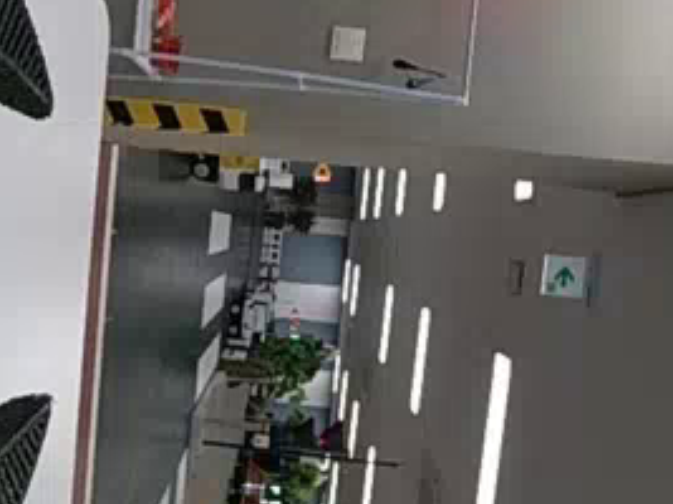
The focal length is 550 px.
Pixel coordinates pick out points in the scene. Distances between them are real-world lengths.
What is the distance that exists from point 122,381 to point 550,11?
10.987ft

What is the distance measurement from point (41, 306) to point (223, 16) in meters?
1.844

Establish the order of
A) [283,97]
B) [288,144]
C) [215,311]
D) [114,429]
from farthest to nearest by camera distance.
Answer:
[215,311]
[114,429]
[288,144]
[283,97]

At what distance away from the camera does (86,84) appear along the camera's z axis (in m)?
0.530

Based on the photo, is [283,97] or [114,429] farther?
[114,429]

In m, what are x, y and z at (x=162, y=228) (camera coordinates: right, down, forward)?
(-1.464, -0.201, 4.453)

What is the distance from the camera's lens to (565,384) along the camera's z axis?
3.365 metres

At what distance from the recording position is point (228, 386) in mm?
8744

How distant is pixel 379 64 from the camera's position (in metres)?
2.091

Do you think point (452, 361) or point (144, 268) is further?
point (452, 361)

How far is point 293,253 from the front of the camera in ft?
32.205

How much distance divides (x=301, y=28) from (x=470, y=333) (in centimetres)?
364.2

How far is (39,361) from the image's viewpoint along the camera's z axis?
0.480m

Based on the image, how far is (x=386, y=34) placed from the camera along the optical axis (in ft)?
6.856

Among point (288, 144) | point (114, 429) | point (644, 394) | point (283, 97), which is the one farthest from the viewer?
point (114, 429)

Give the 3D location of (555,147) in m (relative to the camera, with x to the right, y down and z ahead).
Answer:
(0.808, -0.391, 2.146)

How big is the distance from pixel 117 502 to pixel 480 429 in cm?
289.3

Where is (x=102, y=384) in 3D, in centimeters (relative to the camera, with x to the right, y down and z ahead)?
(-148.8, 84.3, 330.7)

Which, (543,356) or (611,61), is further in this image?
(543,356)

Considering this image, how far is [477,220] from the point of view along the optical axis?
517.9 cm

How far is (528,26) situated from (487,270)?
2918 millimetres

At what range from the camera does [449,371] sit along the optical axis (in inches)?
219.13

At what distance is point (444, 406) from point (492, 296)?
1.511m
